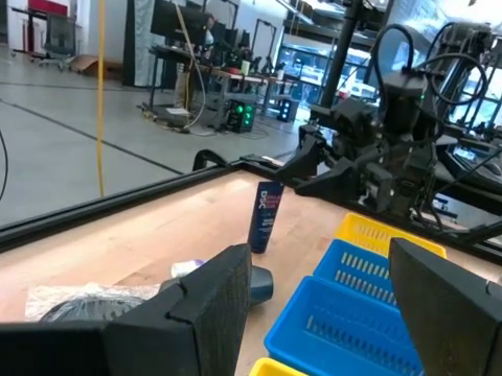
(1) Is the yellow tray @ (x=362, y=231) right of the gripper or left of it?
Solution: right
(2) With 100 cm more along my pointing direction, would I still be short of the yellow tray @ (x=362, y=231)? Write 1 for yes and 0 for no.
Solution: 0
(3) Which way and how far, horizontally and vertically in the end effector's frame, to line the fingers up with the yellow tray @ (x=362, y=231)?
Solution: right: 10.7 cm and down: 18.7 cm
